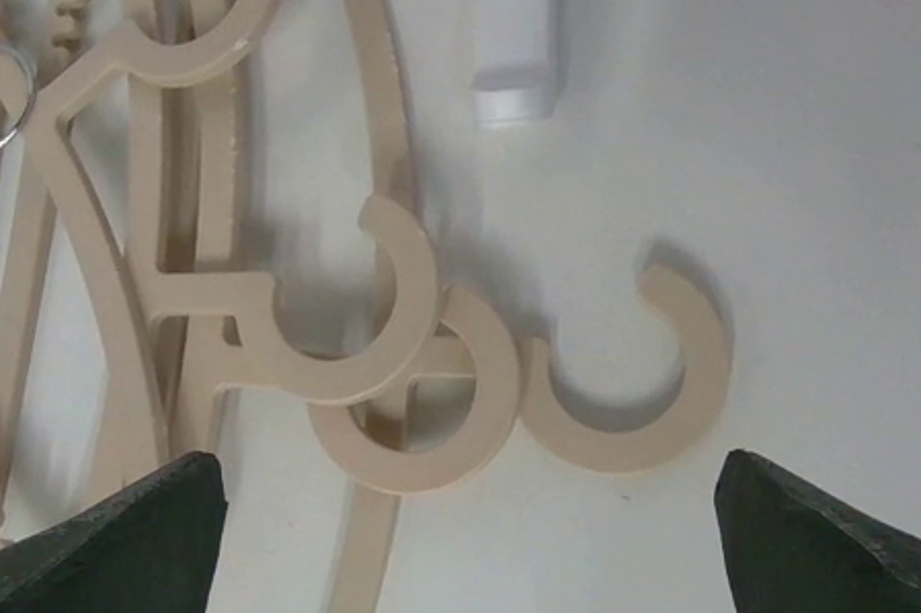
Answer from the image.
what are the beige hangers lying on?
a pale, whitish surface

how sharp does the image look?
it's a bit soft and blurry, without much fine detail.

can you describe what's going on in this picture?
a bunch of beige hangers with curved hooks is piled up on the left and middle of a pale surface. there's a white blocky object near the top and a bit of a metal ring at the left edge. two dark gripper fingers poke in from the bottom corners.

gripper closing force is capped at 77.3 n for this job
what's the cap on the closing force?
77.3 n

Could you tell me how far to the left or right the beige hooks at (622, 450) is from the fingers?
right: 5.2 centimeters

